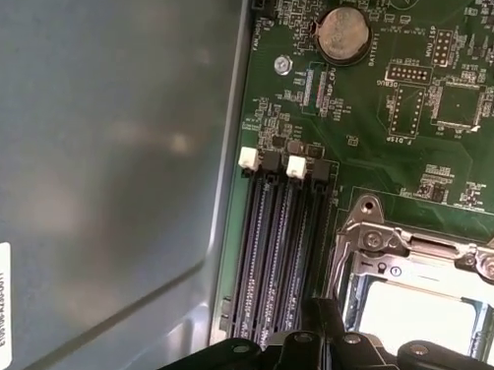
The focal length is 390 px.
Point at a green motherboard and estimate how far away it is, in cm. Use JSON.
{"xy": [447, 163], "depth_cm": 15.2}
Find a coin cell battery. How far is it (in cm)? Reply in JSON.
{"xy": [343, 32], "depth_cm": 15.1}
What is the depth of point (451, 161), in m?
0.151
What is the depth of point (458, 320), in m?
0.151
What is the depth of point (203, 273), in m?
0.176
